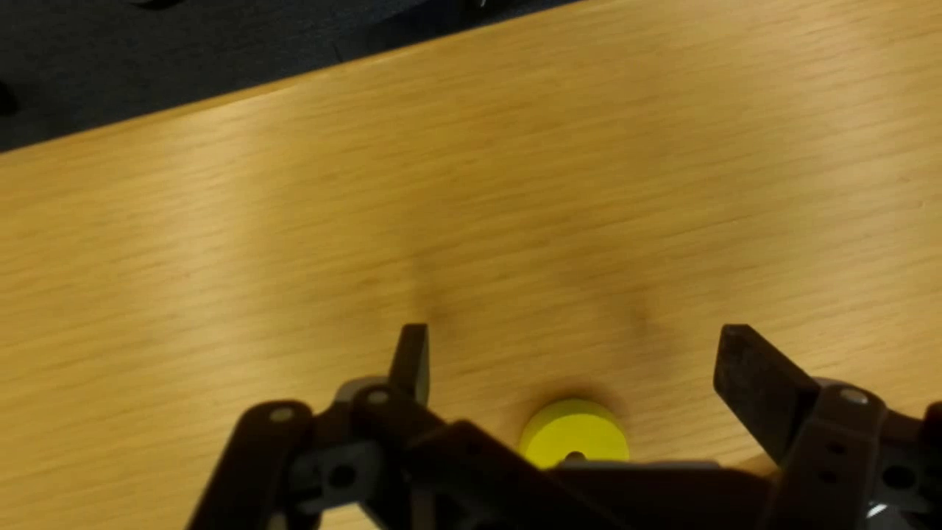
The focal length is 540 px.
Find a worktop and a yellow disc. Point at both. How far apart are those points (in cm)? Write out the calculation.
Worktop: at (516, 185), depth ≈ 16.5 cm
Yellow disc: at (575, 430), depth ≈ 17.6 cm
Difference across the image ≈ 8.1 cm
Depth difference = 17.6 - 16.5 = 1.1 cm
Total distance = √(difference across the image² + depth difference²) = √(8.1² + 1.1²) = 8.2 cm
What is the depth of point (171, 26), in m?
1.017
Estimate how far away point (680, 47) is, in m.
0.158
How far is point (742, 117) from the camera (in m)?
0.164
